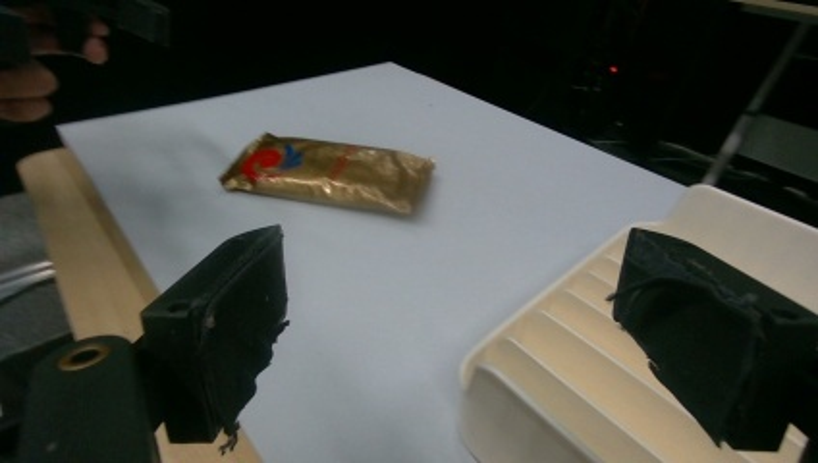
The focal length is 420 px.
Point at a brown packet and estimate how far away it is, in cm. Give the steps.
Pixel: (365, 178)
Endpoints: (236, 160), (427, 186)
Span in the image = √((427 - 236)² + (186 - 160)²) = 193 px
Actual span ≈ 19.3 cm
Depth = focal length × actual span / span in the image = 420 × 19.3 / 193 = 42.0 cm
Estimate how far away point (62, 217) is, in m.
0.381
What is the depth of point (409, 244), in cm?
36.2
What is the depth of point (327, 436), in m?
0.228
